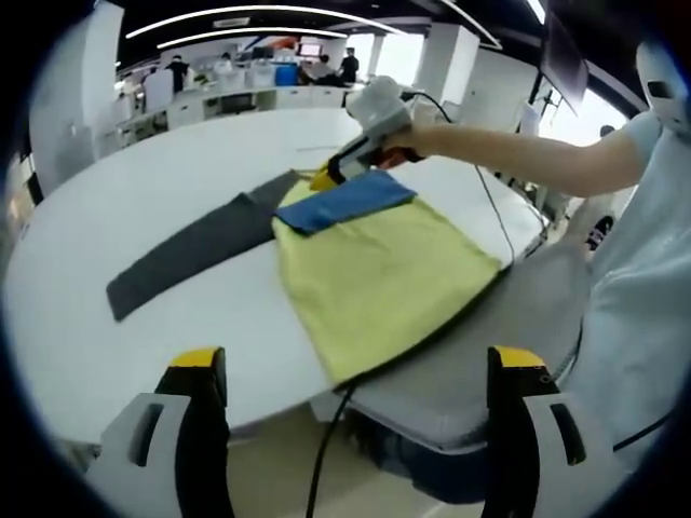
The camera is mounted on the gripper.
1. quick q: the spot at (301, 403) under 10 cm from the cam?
Nope
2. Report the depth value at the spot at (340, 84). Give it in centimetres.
227
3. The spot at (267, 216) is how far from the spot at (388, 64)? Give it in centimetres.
640
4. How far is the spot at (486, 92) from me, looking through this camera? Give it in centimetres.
328
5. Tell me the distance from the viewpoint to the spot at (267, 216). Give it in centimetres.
38
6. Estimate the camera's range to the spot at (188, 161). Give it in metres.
0.50
